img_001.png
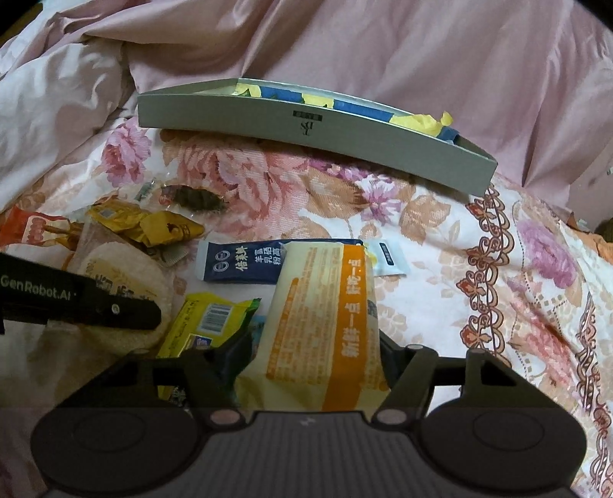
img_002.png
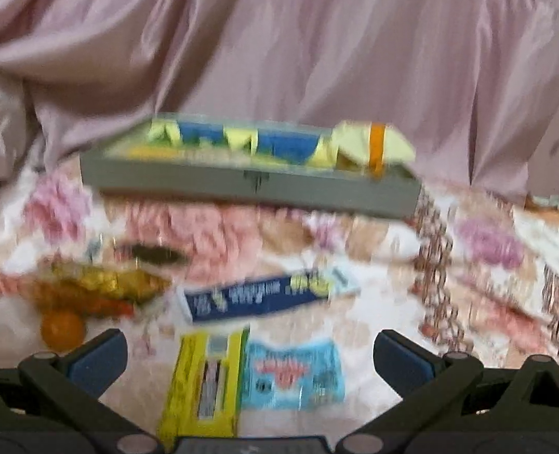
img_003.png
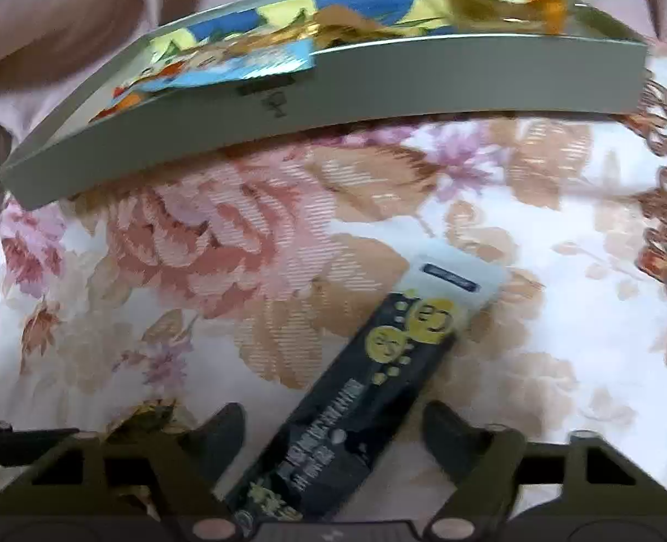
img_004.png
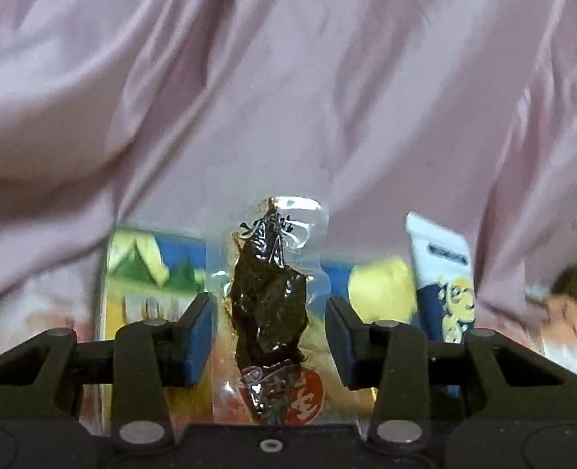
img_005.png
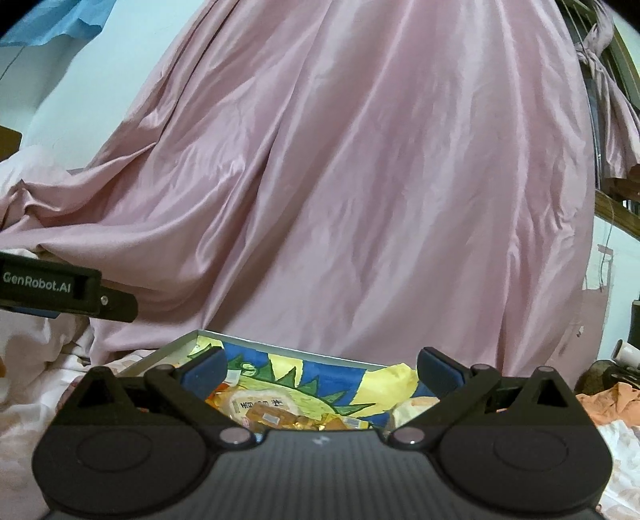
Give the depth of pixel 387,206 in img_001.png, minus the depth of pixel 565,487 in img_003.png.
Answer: 179 mm
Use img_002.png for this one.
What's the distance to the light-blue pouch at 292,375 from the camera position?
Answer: 270 mm
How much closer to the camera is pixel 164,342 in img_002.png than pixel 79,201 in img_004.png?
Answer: 74 mm
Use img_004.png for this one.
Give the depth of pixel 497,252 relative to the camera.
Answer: 711 mm
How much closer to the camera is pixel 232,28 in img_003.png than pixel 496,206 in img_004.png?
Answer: 374 mm
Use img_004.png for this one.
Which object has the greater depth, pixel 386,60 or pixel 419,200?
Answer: pixel 419,200
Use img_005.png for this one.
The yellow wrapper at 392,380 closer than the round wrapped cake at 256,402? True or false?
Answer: false
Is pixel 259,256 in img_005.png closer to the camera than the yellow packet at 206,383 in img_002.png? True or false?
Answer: false
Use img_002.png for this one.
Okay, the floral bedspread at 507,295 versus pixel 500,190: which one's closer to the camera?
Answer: the floral bedspread at 507,295
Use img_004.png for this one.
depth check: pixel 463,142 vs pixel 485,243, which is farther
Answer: pixel 485,243
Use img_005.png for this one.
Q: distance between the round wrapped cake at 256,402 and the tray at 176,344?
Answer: 162 mm
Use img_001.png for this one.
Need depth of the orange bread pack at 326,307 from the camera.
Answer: 134 mm
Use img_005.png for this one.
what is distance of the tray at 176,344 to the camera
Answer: 363 mm
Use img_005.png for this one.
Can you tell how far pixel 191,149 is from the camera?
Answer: 460 mm
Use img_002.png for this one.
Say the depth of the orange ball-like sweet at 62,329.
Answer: 259 mm
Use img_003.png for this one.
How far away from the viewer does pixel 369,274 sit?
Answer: 192 mm
